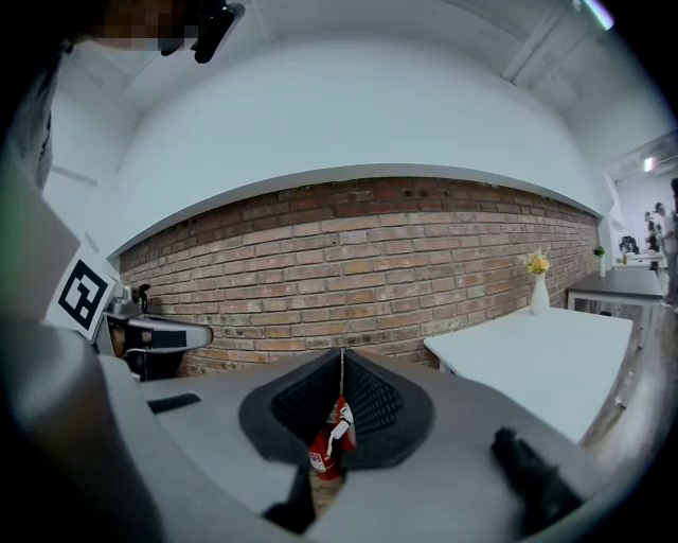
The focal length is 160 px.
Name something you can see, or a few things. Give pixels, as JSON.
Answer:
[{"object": "umbrella", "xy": [342, 416]}]

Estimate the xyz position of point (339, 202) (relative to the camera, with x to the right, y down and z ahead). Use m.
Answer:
(-0.008, -0.294, 0.642)

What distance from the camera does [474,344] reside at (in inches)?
18.37

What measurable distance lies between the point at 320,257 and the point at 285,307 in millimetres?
254

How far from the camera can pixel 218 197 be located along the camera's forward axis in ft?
1.761

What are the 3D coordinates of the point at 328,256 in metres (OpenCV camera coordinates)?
(-0.051, -0.063, 0.639)

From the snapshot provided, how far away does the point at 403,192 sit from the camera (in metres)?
0.634

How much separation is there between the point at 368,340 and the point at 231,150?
101.1cm

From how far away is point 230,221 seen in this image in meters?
0.659

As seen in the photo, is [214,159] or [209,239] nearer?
[214,159]

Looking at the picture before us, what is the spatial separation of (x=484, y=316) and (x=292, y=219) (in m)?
1.003

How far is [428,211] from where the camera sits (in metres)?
0.630

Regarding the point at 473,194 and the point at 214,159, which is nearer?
the point at 214,159

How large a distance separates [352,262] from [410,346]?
43.6 centimetres

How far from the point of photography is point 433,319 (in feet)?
2.023

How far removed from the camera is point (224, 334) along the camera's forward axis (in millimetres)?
646

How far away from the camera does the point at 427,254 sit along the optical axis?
0.626 m

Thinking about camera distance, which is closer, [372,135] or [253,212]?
[372,135]
